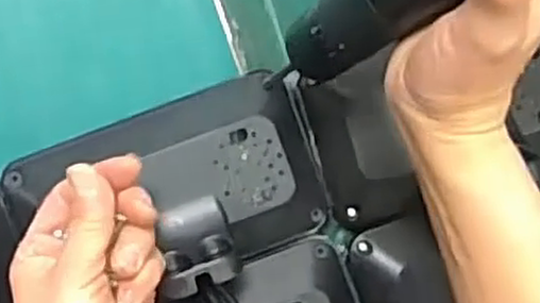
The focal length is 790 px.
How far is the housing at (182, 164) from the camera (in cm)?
39.8
